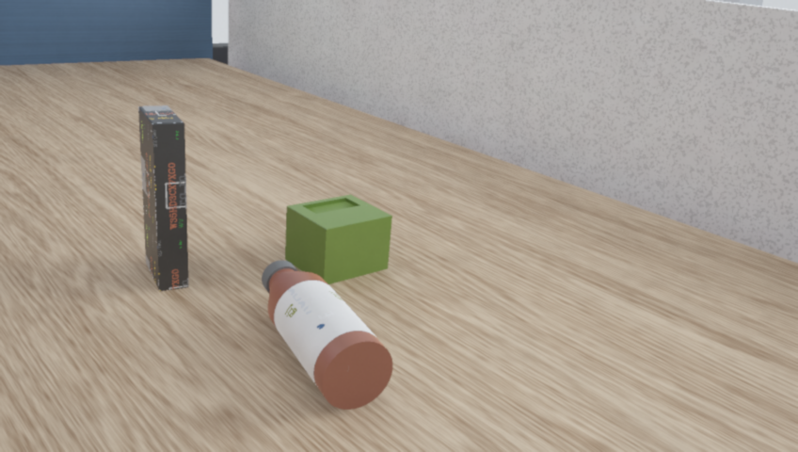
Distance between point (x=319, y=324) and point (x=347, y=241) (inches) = 7in
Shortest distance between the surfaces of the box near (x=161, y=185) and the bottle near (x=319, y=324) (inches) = 3in
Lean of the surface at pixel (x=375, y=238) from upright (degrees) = 0°
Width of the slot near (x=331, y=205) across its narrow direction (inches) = 1in
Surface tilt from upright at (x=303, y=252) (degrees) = 0°
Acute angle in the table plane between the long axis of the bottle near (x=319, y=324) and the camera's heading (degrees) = 30°
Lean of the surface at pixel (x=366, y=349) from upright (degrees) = 0°
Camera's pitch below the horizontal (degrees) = 21°
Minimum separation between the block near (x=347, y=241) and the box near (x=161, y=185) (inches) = 4in
